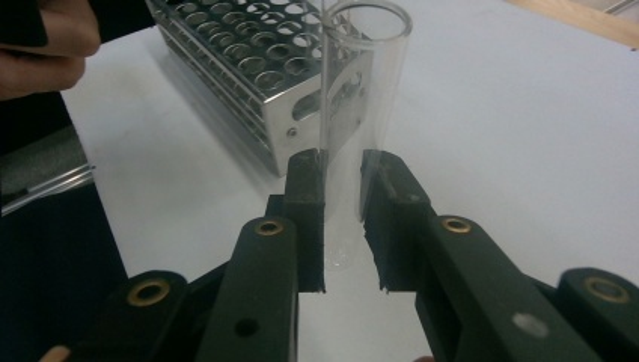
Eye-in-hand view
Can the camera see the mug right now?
no

From the camera, how far is pixel 339,223? A rough figure will do.
Somewhere near 10 cm.

